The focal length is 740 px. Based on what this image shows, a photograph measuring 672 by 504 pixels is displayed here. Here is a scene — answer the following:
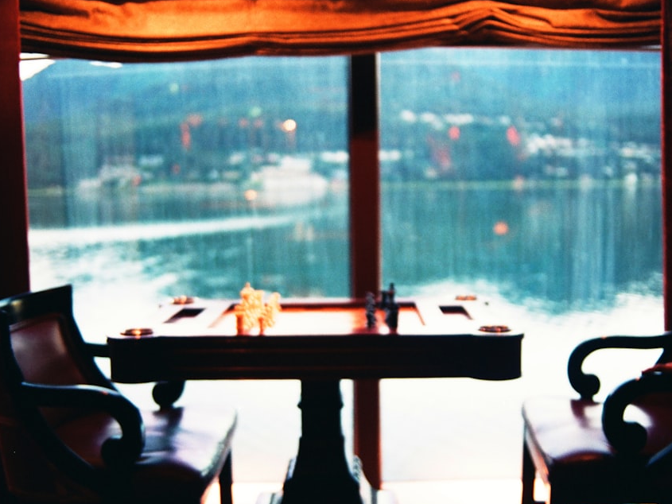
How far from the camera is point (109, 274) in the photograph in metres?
3.54

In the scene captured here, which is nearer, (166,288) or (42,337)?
(42,337)

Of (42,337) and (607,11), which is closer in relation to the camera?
(42,337)

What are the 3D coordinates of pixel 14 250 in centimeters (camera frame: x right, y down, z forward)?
(-134, -1, 308)

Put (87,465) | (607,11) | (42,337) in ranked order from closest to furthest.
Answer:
(87,465)
(42,337)
(607,11)

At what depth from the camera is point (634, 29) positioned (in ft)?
10.4

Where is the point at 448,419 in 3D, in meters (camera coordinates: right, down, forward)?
(0.55, 0.83, 3.65)

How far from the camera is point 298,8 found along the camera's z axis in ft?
10.3

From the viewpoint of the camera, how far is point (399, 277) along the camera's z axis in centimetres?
353

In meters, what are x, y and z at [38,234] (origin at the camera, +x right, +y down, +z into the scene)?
(-1.40, -0.08, 3.47)

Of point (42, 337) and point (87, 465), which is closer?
point (87, 465)

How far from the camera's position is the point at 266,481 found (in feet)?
11.6

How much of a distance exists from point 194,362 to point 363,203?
1.32 meters

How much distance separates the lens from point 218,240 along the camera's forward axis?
354 cm

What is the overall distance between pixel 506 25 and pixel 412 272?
119 cm

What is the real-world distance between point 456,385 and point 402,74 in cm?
152

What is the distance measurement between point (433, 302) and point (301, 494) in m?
0.94

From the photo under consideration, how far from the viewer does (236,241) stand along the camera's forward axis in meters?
3.54

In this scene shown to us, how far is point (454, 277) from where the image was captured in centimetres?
361

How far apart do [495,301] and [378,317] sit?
3.34 feet

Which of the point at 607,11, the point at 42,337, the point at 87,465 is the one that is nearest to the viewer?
the point at 87,465

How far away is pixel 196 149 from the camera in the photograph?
11.5 feet

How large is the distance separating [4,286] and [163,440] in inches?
44.4
